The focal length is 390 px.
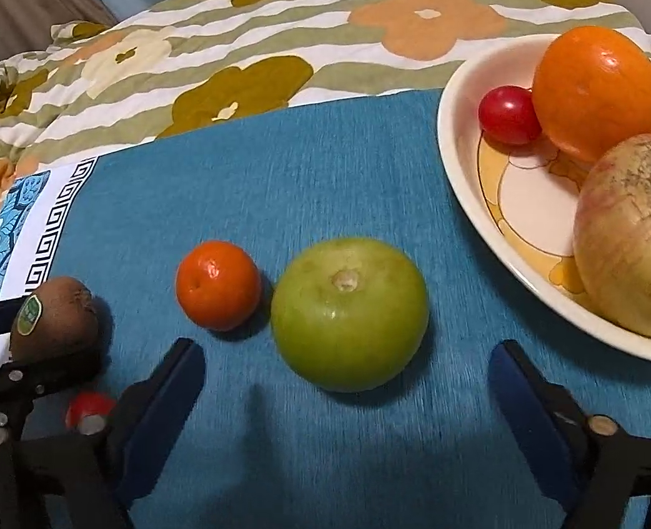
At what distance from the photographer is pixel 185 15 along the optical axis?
81.2 centimetres

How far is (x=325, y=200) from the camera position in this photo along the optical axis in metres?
0.188

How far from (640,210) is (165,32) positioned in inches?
40.30

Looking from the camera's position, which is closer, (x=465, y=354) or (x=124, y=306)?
(x=465, y=354)

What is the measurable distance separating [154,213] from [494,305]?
0.190 m

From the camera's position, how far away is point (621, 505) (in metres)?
0.042

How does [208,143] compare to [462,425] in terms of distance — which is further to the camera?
[208,143]

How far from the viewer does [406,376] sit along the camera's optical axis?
13.9cm

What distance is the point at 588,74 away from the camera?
0.107 m

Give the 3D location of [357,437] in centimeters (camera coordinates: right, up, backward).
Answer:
(1.1, -6.4, -13.2)

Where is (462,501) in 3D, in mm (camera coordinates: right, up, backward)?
(47, -85, -111)

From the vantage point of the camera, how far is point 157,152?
0.808 ft

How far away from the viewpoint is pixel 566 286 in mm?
132

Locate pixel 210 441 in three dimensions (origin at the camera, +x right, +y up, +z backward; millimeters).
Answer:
(-48, -73, -142)

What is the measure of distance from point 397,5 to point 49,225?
69.7cm

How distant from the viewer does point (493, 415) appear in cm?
12.3

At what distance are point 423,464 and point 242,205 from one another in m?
0.151

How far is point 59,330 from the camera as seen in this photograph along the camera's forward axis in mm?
148

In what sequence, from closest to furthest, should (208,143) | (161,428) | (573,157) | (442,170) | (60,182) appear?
(161,428) < (573,157) < (442,170) < (208,143) < (60,182)

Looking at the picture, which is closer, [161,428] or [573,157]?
[161,428]

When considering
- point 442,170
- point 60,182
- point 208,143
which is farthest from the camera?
point 60,182

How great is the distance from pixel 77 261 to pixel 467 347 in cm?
22.7

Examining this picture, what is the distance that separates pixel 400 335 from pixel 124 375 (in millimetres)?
136
